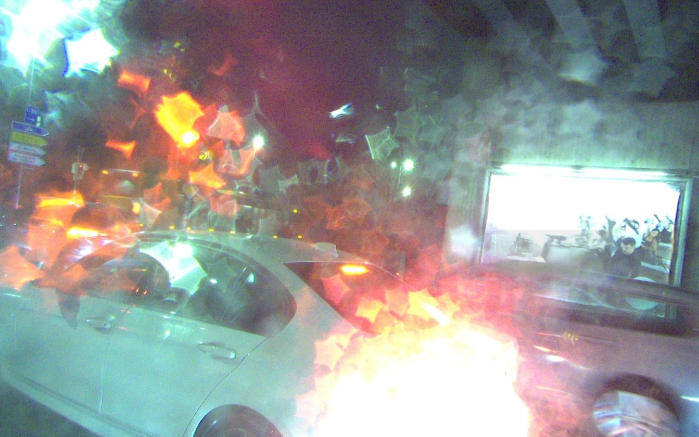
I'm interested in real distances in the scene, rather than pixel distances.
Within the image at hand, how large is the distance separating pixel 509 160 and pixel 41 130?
80.6 feet

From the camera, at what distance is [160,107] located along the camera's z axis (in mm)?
63219

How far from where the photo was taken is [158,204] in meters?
24.5

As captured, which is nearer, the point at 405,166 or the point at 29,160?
the point at 29,160

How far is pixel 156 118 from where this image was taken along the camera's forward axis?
2491 inches

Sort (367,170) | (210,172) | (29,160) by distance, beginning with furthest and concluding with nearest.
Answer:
(367,170) > (29,160) > (210,172)

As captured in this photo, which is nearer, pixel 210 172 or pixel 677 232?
pixel 677 232

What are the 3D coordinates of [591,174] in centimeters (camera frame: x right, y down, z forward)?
(498, -87, 989)

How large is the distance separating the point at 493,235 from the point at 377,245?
2715 millimetres

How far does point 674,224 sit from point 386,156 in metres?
29.7

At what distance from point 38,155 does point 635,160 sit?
2694 cm

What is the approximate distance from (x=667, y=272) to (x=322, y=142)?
72.9 ft

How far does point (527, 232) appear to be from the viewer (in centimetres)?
1043

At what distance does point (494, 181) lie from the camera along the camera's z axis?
10803 mm

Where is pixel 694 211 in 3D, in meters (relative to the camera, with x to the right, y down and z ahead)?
(6.55, -0.13, 9.12)

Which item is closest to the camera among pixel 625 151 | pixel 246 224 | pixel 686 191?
pixel 686 191

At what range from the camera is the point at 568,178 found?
10129 mm

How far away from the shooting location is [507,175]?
35.1 ft

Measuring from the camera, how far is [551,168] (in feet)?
32.1

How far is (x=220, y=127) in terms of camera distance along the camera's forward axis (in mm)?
61370

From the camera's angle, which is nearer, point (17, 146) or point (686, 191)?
point (686, 191)

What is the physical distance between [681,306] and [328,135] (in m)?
27.8

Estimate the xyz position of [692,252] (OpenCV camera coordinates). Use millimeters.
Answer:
(6506, 623, 9057)
